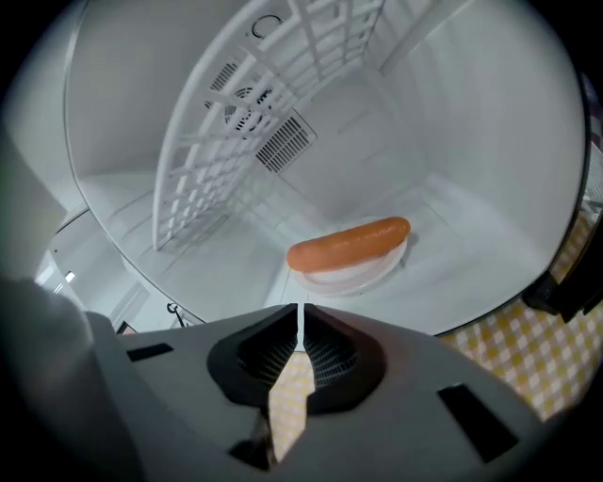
Locate an orange sausage and estimate the distance from the camera (centimetres). If something is missing from the image, reply 'n/a'.
(x=349, y=244), 16.1 cm
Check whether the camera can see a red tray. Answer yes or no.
no
please estimate depth for the white plate
If something is missing from the image, reply 'n/a'.
14.2 cm
what is distance between the point at (x=434, y=254) and the point at (x=199, y=192)
26.1 cm
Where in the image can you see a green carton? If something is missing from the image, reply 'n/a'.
n/a
